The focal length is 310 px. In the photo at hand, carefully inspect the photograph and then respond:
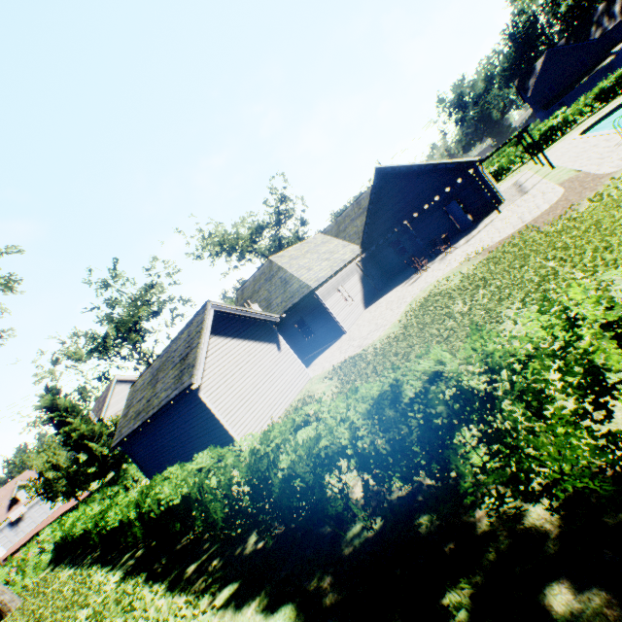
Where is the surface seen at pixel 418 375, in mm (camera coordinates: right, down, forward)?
(1368, 824, 3963)

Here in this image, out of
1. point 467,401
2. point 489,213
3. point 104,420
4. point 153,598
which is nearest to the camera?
point 467,401

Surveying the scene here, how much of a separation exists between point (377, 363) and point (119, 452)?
43.0 metres

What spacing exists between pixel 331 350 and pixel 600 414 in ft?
47.3

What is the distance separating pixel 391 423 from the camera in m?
3.58

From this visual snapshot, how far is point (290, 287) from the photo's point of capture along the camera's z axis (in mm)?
21516

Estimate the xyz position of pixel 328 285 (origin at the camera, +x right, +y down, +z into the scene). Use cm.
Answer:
(120, -172, 2081)

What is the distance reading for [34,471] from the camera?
50750 millimetres

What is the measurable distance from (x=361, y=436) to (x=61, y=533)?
24.2 m

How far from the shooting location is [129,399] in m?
18.7

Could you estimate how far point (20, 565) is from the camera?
61.7ft

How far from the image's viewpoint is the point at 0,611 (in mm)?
15508

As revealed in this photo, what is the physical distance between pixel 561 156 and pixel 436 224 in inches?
357

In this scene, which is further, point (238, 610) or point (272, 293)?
point (272, 293)

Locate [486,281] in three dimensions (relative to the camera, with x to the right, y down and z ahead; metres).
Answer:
(5.81, -0.98, 10.30)

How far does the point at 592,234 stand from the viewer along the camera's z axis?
801 cm

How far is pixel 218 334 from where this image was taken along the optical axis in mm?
13273

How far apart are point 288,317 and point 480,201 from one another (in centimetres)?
1581

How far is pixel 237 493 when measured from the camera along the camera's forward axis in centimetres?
587

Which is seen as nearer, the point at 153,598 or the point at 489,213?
the point at 153,598

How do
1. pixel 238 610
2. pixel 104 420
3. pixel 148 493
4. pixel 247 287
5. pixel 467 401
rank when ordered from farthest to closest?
pixel 104 420 → pixel 247 287 → pixel 148 493 → pixel 238 610 → pixel 467 401

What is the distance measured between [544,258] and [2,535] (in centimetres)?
6836
